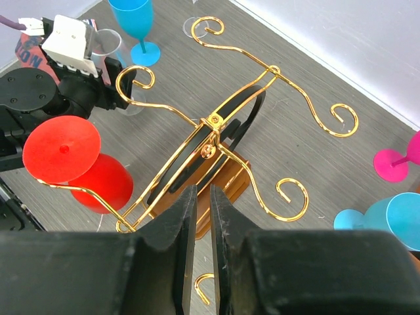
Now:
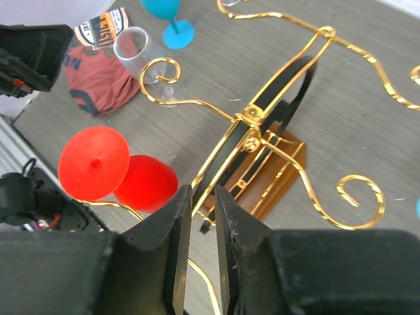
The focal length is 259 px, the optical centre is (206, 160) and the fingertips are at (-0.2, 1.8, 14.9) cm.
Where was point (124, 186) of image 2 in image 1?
[87, 177]
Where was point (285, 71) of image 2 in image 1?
[241, 93]
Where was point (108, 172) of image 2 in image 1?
[77, 158]
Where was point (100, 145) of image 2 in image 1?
[71, 133]
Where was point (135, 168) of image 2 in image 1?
[98, 164]
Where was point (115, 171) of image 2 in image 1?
[84, 158]
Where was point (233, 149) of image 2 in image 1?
[192, 153]
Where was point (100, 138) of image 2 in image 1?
[72, 126]
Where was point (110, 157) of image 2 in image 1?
[80, 145]
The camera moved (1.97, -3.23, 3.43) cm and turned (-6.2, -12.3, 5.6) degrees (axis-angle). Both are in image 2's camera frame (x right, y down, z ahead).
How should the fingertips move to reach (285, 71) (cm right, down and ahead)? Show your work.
Match in image 1: (241, 93)
Lens distortion: small
With the camera's turn undone = (241, 93) rotated by (6.2, 12.3, -5.6) degrees = (294, 51)
Shift in y = 51 - 71 = -20 px
Pixels from centre = 51 - 160 = -109 px
Depth = (focal length * move down - pixels from centre * move ahead) / shift = (259 * (-3.23) - (-109) * 3.43) / (-20) = (-836.57 - (-373.87)) / (-20) = -462.7 / (-20) = 23.1 cm
Right of the camera = (x - centre x) * depth / focal length = (285 - 206) * 23.1 / 259 = 7.0 cm
Down from the camera = (y - centre y) * depth / focal length = (71 - 160) * 23.1 / 259 = -7.9 cm
Offset = (right, down, depth) - fingertips = (7.0, -7.9, 23.1) - (-0.2, 1.8, 14.9) = (7.2, -9.7, 8.2) cm
Would closing now pinch that exact spot? no
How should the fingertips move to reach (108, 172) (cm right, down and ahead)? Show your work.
Match in image 1: (77, 158)
Lens distortion: small
With the camera's turn undone = (77, 158) rotated by (6.2, 12.3, -5.6) degrees = (139, 140)
Shift in y = 140 - 172 = -32 px
Pixels from centre = 140 - 160 = -20 px
Depth = (focal length * move down - pixels from centre * move ahead) / shift = (259 * (-3.23) - (-20) * 3.43) / (-32) = (-836.57 - (-68.6)) / (-32) = -767.97 / (-32) = 24.0 cm
Right of the camera = (x - centre x) * depth / focal length = (108 - 206) * 24.0 / 259 = -9.1 cm
Down from the camera = (y - centre y) * depth / focal length = (172 - 160) * 24.0 / 259 = 1.1 cm
Offset = (right, down, depth) - fingertips = (-9.1, 1.1, 24.0) - (-0.2, 1.8, 14.9) = (-8.9, -0.7, 9.1) cm
Would closing now pinch that exact spot? no
